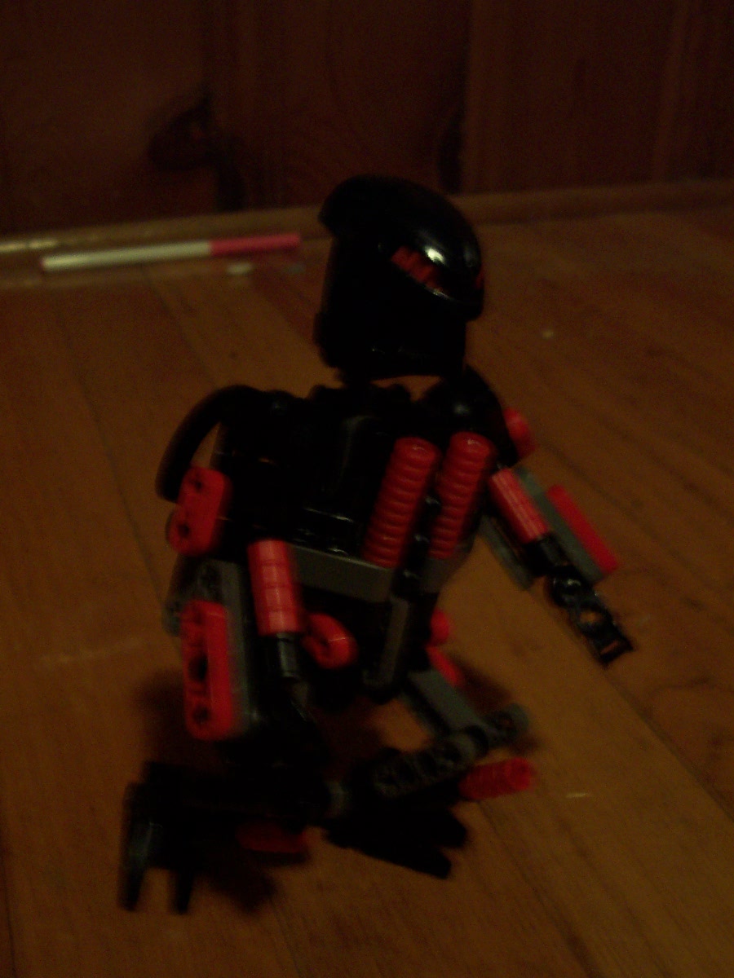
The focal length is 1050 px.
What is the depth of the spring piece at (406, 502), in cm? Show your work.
Edges: (422, 438), (375, 566)
Physical span across the view ~ 2.4 cm
Span in pixels = sqrt((422 - 375)**2 + (566 - 438)**2) = 136 px
Distance from the camera = focal length * physical span / span in pixels = 1050 * 2.4 / 136 = 18.5 cm
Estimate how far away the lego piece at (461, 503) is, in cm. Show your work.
Edges: (477, 434), (433, 558)
Physical span across the view ~ 2.5 cm
Span in pixels = sqrt((477 - 433)**2 + (558 - 434)**2) = 132 px
Distance from the camera = focal length * physical span / span in pixels = 1050 * 2.5 / 132 = 19.9 cm
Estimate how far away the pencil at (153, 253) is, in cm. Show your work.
Edges: (41, 265), (300, 239)
Physical span across the view ~ 15.1 cm
Span in pixels = sqrt((300 - 41)**2 + (265 - 239)**2) = 260 px
Distance from the camera = focal length * physical span / span in pixels = 1050 * 15.1 / 260 = 61.0 cm
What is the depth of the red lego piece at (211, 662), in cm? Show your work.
Edges: (201, 600), (211, 742)
Physical span across the view ~ 2.4 cm
Span in pixels = sqrt((211 - 201)**2 + (742 - 600)**2) = 142 px
Distance from the camera = focal length * physical span / span in pixels = 1050 * 2.4 / 142 = 17.7 cm
